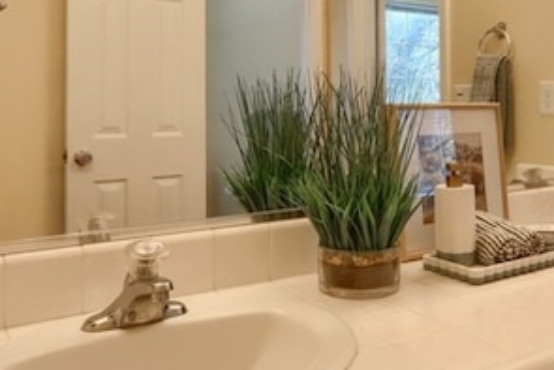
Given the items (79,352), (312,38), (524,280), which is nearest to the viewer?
(79,352)

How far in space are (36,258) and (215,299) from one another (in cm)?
28

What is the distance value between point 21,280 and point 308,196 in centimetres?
45

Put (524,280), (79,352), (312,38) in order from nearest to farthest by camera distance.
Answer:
(79,352) < (524,280) < (312,38)

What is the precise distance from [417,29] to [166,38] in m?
0.58

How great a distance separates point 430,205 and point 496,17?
584 millimetres

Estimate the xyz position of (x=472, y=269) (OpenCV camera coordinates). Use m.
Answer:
(0.35, 0.15, 1.13)

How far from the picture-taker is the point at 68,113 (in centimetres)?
113

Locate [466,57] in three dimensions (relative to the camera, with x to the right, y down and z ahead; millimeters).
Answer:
(462, -311, 1502)

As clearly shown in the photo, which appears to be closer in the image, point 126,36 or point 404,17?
point 126,36

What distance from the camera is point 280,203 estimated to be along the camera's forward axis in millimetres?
1255

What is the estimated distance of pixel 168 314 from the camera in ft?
3.33

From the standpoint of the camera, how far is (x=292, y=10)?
1.33 metres

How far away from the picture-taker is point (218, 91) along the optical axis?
1222 mm

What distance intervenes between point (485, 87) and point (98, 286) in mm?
970

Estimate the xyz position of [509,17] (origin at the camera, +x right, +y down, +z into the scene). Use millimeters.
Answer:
(599, -430, 1567)

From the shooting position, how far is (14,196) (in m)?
1.09

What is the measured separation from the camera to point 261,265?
121cm

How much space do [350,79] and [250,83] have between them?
8.7 inches

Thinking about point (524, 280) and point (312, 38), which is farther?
point (312, 38)

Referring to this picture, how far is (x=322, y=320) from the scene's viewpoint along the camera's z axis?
0.95 metres

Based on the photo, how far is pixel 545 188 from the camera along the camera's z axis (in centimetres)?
157

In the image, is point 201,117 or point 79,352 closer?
point 79,352
